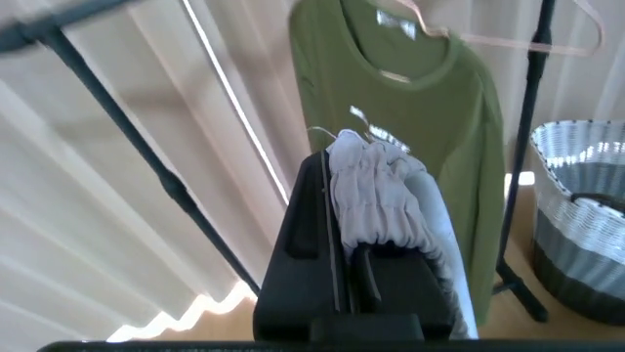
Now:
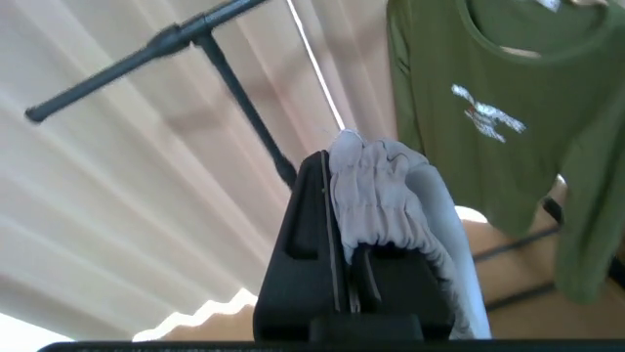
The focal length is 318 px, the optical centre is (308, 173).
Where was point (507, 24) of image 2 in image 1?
[379, 48]
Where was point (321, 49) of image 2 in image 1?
[225, 60]
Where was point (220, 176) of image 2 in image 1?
[126, 189]
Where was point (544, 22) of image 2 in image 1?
[408, 49]
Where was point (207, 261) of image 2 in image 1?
[119, 281]
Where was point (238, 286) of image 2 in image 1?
[156, 309]
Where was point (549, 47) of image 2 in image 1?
[415, 73]
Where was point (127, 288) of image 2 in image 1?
[21, 314]
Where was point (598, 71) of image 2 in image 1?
[455, 100]
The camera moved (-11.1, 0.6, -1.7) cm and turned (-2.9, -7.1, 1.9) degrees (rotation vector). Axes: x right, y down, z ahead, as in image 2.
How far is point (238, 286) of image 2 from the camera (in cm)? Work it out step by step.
Same point in image 1: (156, 309)
Lens distortion: small
Without the rotation = (156, 309) rotated by (2.9, 7.1, -1.9) degrees = (208, 288)
Disparity in x = 208 - 238 = -30 px
Pixels from centre = 208 - 308 = -100 px
Depth = (focal length · move right - pixels from centre · move ahead) / disparity = (318 · (-11.1) - (-100) · (-1.7)) / (-30) = (-3529.8 - 170) / (-30) = -3699.8 / (-30) = 123.3 cm
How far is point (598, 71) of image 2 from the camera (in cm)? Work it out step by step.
Same point in image 1: (455, 100)
Lens distortion: small
Without the rotation = (455, 100) rotated by (2.9, 7.1, -1.9) degrees = (505, 71)
Disparity in x = 505 - 598 = -93 px
Pixels from centre = 505 - 308 = 197 px
Depth = (focal length · move right - pixels from centre · move ahead) / disparity = (318 · (-11.1) - 197 · (-1.7)) / (-93) = (-3529.8 - (-334.9)) / (-93) = -3194.9 / (-93) = 34.4 cm
